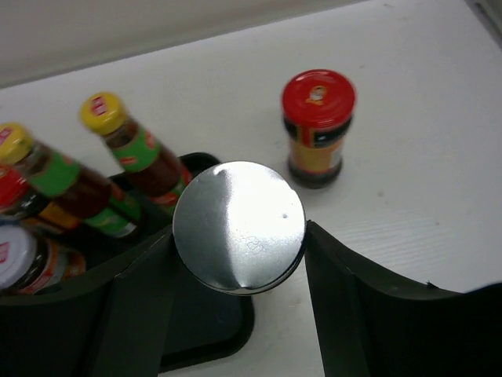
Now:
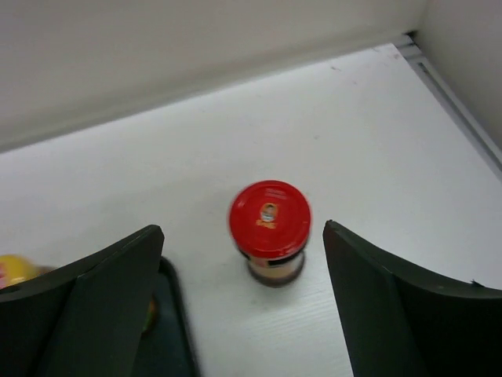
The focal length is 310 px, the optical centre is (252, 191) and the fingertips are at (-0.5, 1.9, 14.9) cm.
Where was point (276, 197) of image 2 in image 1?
[325, 81]
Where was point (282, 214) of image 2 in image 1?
[330, 94]
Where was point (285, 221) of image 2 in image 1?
[332, 99]
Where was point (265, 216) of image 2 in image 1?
[315, 95]
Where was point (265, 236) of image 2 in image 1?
[314, 110]
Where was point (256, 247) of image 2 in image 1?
[306, 118]
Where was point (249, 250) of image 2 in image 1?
[299, 121]
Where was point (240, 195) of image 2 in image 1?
[293, 79]
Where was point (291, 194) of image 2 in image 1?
[338, 79]
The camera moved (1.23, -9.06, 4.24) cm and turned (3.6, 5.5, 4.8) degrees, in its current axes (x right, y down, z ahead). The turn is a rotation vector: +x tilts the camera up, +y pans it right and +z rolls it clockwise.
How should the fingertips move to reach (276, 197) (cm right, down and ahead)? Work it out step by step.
Match in image 1: (325, 81)
Lens distortion: small
With the camera's turn undone = (325, 81) rotated by (-3.6, -5.5, -4.8) degrees = (285, 100)
Parallax in y = 100 - 197 = -97 px
Pixels from centre = 100 - 191 = -91 px
Depth = (focal length * move down - pixels from centre * move ahead) / parallax = (310 * (-9.06) - (-91) * 4.24) / (-97) = (-2808.6 - (-385.84)) / (-97) = -2422.76 / (-97) = 25.0 cm
Right of the camera = (x - centre x) * depth / focal length = (276 - 252) * 25.0 / 310 = 1.9 cm
Down from the camera = (y - centre y) * depth / focal length = (197 - 191) * 25.0 / 310 = 0.5 cm
From the fingertips = (right, down, depth) - fingertips = (1.9, 0.5, 25.0) - (-0.5, 1.9, 14.9) = (2.4, -1.4, 10.1) cm
If I closed now, would that point be between the fingertips? no
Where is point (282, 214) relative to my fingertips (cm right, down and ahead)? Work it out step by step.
Match in image 1: (330, 94)
Lens distortion: small
With the camera's turn undone = (330, 94) rotated by (-3.6, -5.5, -4.8) degrees = (291, 112)
Parallax in y = 112 - 214 = -102 px
Pixels from centre = 112 - 191 = -79 px
Depth = (focal length * move down - pixels from centre * move ahead) / parallax = (310 * (-9.06) - (-79) * 4.24) / (-102) = (-2808.6 - (-334.96)) / (-102) = -2473.64 / (-102) = 24.3 cm
Right of the camera = (x - centre x) * depth / focal length = (282 - 252) * 24.3 / 310 = 2.4 cm
Down from the camera = (y - centre y) * depth / focal length = (214 - 191) * 24.3 / 310 = 1.8 cm
From the fingertips = (right, down, depth) - fingertips = (2.4, 1.8, 24.3) - (-0.5, 1.9, 14.9) = (2.9, -0.1, 9.4) cm
If I closed now, would that point be between the fingertips? no
